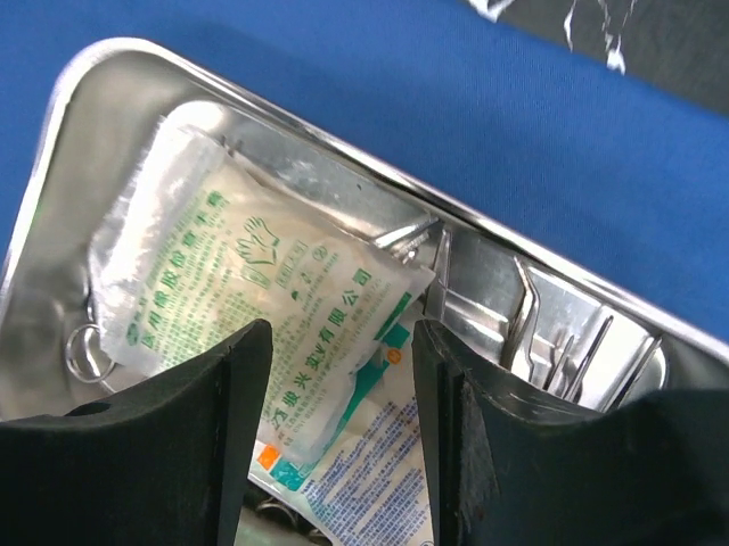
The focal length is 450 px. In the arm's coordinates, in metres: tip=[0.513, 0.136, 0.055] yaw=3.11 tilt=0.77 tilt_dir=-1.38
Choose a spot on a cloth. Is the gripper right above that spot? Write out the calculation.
Cloth: at (598, 165)
Spot straight below the gripper: (348, 319)
Offset right in the image ≈ 0.086 m
Offset up in the image ≈ 0.056 m
Image right, in the arm's axes = (cos(yaw), sin(yaw)) = (cos(3.11), sin(3.11)) = (-1.000, 0.032)
Image up, in the arm's axes = (-sin(yaw), cos(yaw)) = (-0.032, -1.000)
Move = offset right · image right + offset up · image up = 0.086 · (-1.000, 0.032) + 0.056 · (-0.032, -1.000) = (-0.088, -0.053) m
Goal = tip + move = (0.513, 0.136) + (-0.088, -0.053) = (0.425, 0.083) m
Distance to move = √((-0.088)² + (-0.053)²) = 0.103 m
Lined up (within 0.02 m)? 0.103 ≥ 0.02, so no
